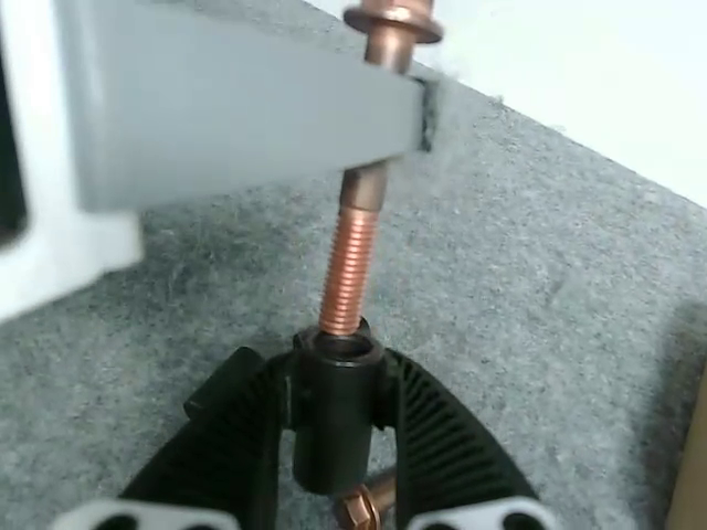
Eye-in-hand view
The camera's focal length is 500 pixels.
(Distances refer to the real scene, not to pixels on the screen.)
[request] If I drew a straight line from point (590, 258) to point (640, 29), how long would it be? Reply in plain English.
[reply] About 188 mm, straight-line.
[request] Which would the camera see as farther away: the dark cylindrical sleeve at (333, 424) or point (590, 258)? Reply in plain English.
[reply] Point (590, 258).
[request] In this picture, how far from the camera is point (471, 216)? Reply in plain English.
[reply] Approximately 331 mm.
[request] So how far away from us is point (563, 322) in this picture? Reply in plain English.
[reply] It's about 277 mm away.
